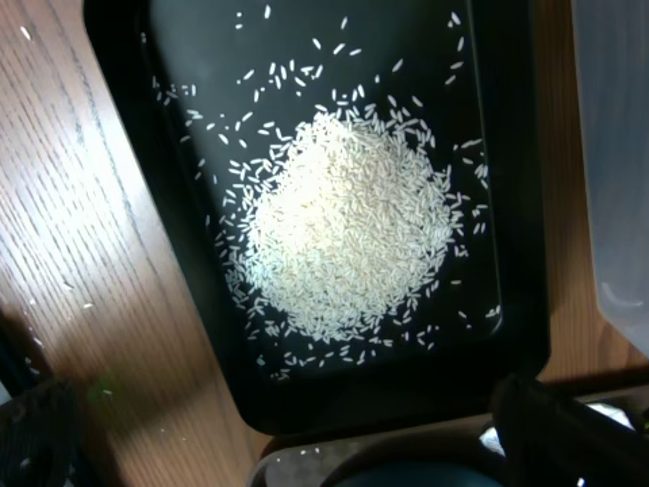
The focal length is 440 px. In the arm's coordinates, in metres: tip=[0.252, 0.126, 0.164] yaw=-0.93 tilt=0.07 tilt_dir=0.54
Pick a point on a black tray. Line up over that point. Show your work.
Black tray: at (417, 384)
Going straight down, the gripper lands at: (279, 191)
Offset right in the picture ≈ 0.092 m
Offset up in the picture ≈ -0.125 m
Picture right, in the arm's axes = (cos(yaw), sin(yaw)) = (cos(-0.93), sin(-0.93)) = (0.598, -0.802)
Picture up, in the arm's axes = (-sin(yaw), cos(yaw)) = (0.802, 0.598)
Move = offset right · picture right + offset up · picture up = 0.092 · (0.598, -0.802) + (-0.125) · (0.802, 0.598) = (-0.045, -0.149) m
Target = tip + move = (0.252, 0.126) + (-0.045, -0.149) = (0.207, -0.023) m
Distance to move = √((-0.045)² + (-0.149)²) = 0.156 m
Lined up already (within 0.02 m)? 0.156 ≥ 0.02, so no
